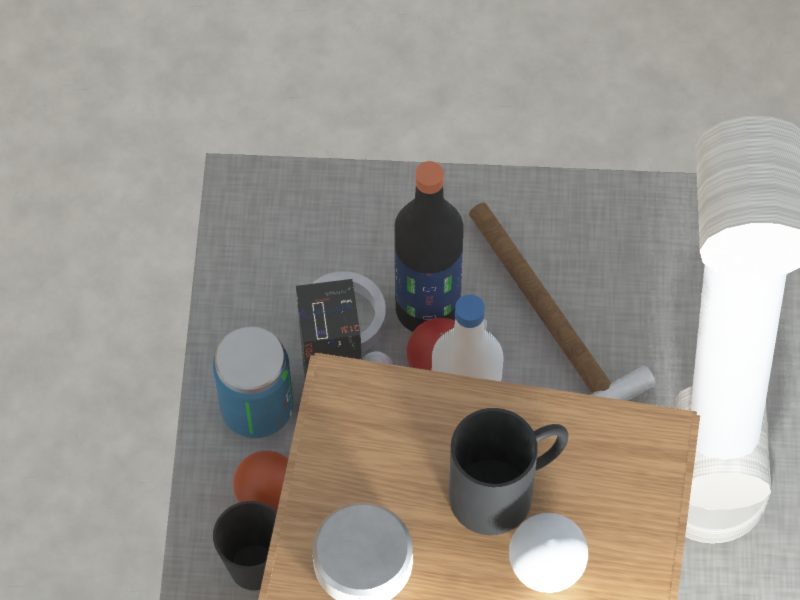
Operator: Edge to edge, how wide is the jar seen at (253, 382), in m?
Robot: 0.08 metres
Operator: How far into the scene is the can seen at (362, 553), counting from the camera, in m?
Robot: 1.98 metres
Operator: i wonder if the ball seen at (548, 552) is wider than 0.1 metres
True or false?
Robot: false
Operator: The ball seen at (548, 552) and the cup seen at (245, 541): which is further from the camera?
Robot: the cup
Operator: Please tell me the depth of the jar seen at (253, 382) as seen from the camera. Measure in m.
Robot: 2.54 metres
